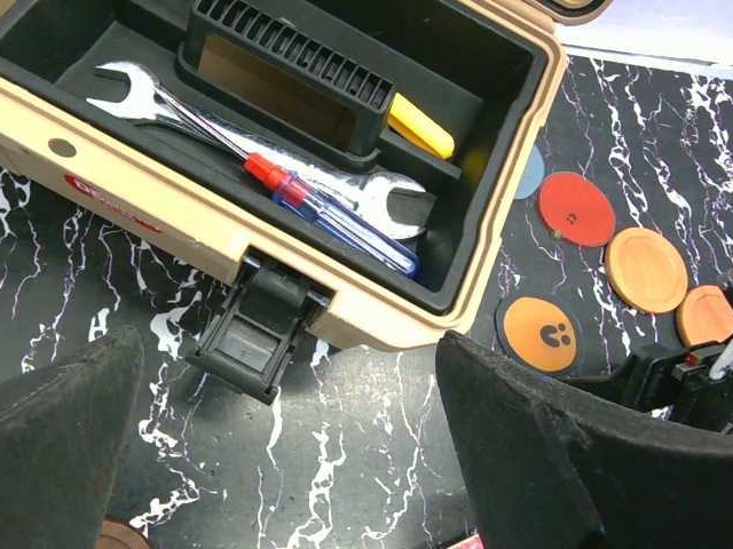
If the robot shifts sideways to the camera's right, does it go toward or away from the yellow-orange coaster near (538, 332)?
Toward.
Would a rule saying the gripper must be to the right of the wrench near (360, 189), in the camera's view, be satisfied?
No.
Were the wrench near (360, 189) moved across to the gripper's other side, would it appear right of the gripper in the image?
No.
